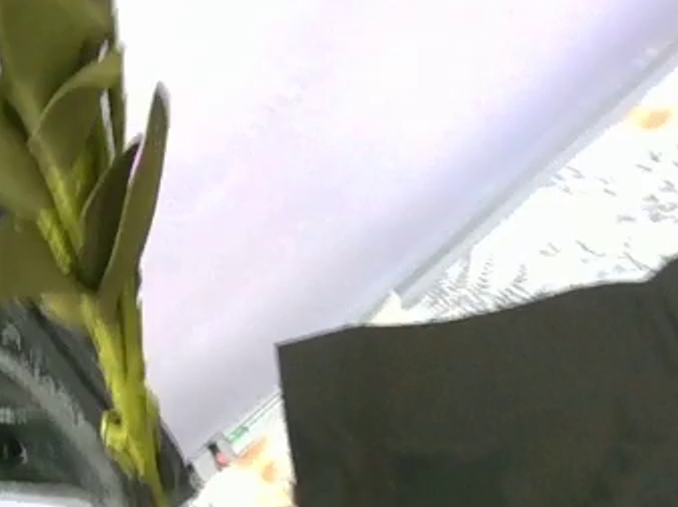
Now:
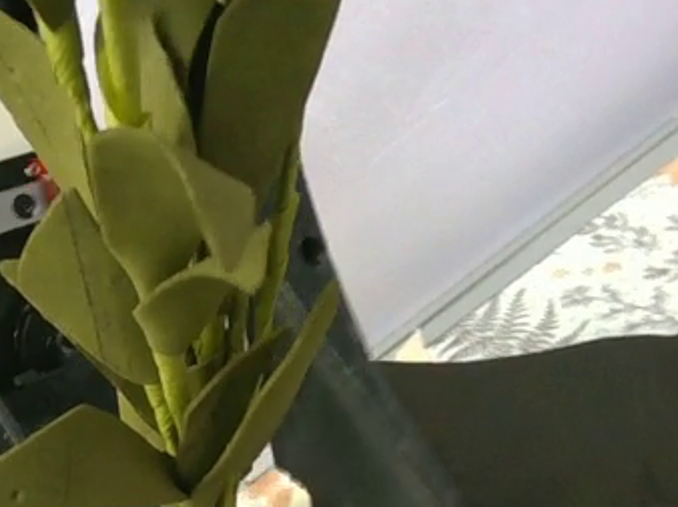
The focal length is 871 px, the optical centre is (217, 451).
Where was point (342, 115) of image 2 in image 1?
[303, 84]
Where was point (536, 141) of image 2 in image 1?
[501, 98]
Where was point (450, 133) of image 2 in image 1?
[414, 95]
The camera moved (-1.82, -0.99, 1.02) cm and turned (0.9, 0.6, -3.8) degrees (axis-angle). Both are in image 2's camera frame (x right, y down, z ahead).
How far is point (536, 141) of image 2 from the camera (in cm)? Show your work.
In image 1: (501, 98)
Lens distortion: small
Corrected for the turn = (501, 98) rotated by (-0.9, -0.6, 3.8) degrees = (511, 134)
Shift in x = 511 - 536 = -25 px
Pixels from centre = 511 - 217 = 294 px
Depth = (focal length × move right - pixels from centre × move ahead) / shift = (871 × (-1.82) - 294 × 1.02) / (-25) = (-1585.22 - 299.88) / (-25) = -1885.1 / (-25) = 75.4 cm
